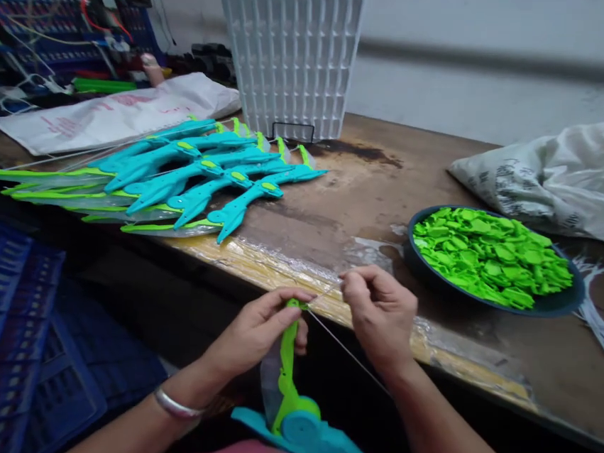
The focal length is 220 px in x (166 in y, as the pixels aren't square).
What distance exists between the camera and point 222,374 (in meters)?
0.229

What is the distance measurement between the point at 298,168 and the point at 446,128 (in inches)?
77.74

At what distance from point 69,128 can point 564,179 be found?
1.450m

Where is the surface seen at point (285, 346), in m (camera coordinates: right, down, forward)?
(-0.020, 0.189, 0.276)

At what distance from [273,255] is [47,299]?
725 millimetres

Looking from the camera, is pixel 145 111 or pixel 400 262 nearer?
pixel 400 262

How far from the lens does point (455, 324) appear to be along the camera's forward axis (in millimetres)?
416

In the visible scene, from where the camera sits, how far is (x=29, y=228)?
41.23 inches

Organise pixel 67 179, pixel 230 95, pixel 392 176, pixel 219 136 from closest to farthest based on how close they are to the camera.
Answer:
pixel 67 179
pixel 219 136
pixel 392 176
pixel 230 95

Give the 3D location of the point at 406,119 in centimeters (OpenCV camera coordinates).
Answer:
(87.5, -119.1, 185.8)

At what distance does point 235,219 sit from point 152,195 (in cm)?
17.1

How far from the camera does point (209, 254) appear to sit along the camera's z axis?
1.487ft

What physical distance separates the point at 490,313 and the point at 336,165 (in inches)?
24.48

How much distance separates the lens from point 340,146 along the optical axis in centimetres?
85.2

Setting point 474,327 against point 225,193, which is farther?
point 225,193

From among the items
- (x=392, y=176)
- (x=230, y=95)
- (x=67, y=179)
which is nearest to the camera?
(x=67, y=179)

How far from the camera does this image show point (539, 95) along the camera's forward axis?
4.806 feet

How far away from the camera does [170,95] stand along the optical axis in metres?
0.881

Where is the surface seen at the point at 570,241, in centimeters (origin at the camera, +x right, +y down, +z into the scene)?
(68.1, 4.8, 59.5)

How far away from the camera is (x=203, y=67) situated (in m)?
1.934

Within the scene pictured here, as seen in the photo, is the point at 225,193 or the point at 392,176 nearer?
the point at 225,193

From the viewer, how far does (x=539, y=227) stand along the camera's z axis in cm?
59.2

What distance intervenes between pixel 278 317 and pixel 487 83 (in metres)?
2.233
